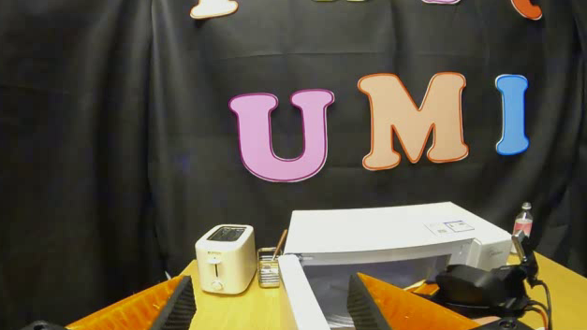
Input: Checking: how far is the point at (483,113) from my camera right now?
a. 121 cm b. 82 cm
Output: b.
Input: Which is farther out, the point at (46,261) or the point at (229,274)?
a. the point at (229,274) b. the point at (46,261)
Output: a.
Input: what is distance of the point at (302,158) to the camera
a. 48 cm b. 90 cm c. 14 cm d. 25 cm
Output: b.
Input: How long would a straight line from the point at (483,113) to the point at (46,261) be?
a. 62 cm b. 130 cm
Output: b.
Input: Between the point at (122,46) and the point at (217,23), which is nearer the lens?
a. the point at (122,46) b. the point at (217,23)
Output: a.
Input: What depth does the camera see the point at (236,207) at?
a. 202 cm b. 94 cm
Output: b.
